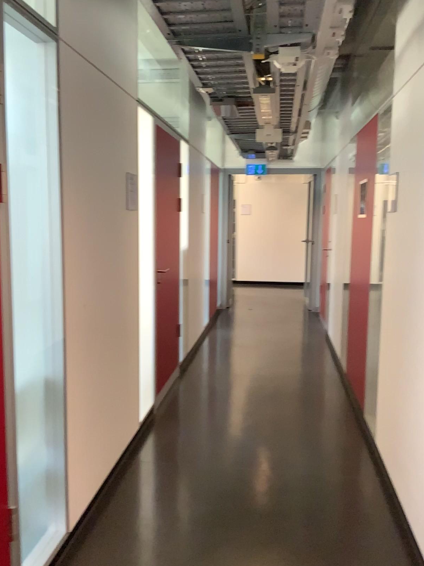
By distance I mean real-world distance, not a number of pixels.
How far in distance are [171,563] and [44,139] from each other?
1.83 meters

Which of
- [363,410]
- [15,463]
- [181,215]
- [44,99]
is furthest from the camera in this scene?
[181,215]

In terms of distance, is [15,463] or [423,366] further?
[423,366]

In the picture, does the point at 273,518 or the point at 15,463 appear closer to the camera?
the point at 15,463

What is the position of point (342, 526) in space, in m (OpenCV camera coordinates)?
(0.61, 1.15, 2.64)

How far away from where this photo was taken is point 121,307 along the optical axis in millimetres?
3287

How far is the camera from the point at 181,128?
4782 millimetres

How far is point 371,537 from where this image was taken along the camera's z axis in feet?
8.40

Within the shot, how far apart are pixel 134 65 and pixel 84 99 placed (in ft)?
3.44

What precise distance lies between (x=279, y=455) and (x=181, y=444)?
0.62m

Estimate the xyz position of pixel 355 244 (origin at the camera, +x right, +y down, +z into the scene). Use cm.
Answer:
(108, -29, 424)

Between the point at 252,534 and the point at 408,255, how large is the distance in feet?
4.86

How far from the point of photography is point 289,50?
2.87 m

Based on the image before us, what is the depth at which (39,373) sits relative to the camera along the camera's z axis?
2332 millimetres

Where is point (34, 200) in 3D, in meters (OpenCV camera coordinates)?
(-0.71, -0.33, 2.25)

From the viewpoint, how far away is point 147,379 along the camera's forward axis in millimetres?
3953

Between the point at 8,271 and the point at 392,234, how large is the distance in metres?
2.04

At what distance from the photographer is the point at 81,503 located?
259cm

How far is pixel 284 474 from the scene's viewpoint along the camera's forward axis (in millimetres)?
3184

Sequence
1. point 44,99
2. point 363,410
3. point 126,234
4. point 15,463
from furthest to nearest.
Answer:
point 363,410, point 126,234, point 44,99, point 15,463

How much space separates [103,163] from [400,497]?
215 centimetres

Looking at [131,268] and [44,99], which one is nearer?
[44,99]

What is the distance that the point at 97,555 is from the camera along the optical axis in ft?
7.91
